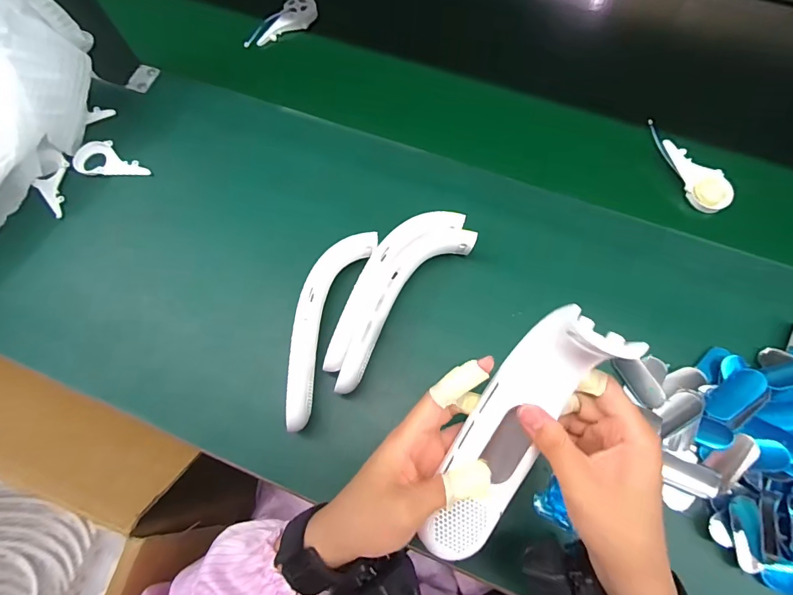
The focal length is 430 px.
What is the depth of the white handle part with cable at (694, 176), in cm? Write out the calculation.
Edge pixels: (652, 119), (714, 213)
Actual size ~ 12.9 cm
Size in the image = sqrt((714 - 652)**2 + (213 - 119)**2) = 113 px
Depth = focal length * actual size / size in the image = 430 * 12.9 / 113 = 49.1 cm
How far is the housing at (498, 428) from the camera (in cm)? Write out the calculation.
Edge pixels: (612, 331), (427, 550)
Actual size ~ 18.1 cm
Size in the image = sqrt((612 - 427)**2 + (550 - 331)**2) = 287 px
Depth = focal length * actual size / size in the image = 430 * 18.1 / 287 = 27.1 cm
